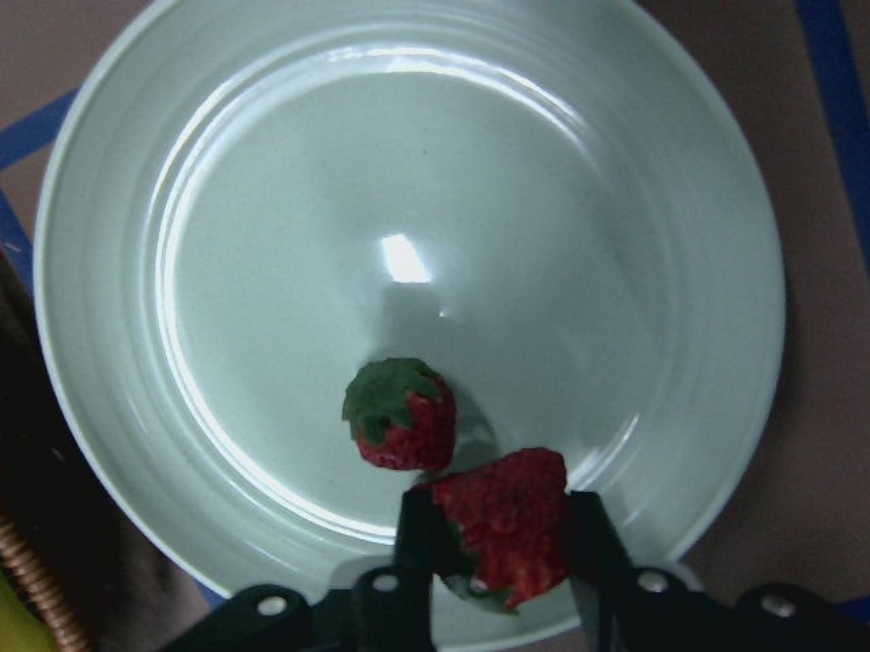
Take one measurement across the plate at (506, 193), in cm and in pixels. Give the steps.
True size ≈ 19.6 cm
Edge pixels: (37, 300), (782, 300)
Apparent size = 782 - 37 = 745 px
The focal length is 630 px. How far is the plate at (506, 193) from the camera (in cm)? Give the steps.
Distance from the camera = focal length × true size / apparent size = 630 × 19.6 / 745 = 16.6 cm
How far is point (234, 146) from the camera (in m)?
0.179
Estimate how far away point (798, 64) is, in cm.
16.2
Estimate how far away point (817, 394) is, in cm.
18.3
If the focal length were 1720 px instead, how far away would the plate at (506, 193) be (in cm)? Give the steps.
Distance from the camera = focal length × true size / apparent size = 1720 × 19.6 / 745 = 45.3 cm
